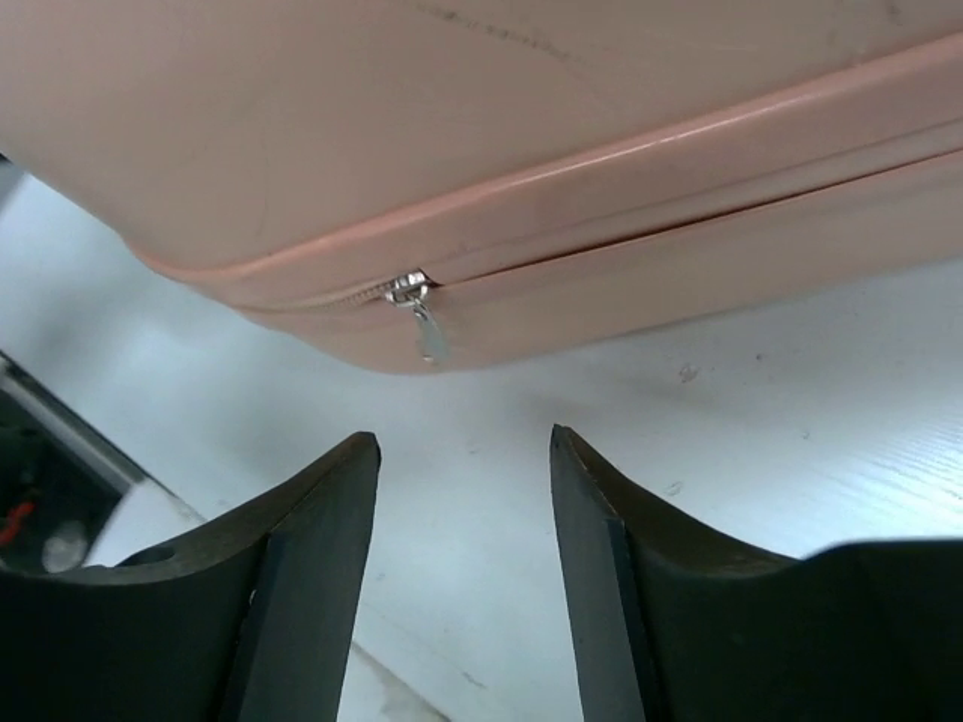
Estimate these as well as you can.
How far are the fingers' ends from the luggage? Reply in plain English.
The gap between the jaw tips and the luggage is about 6.2cm.
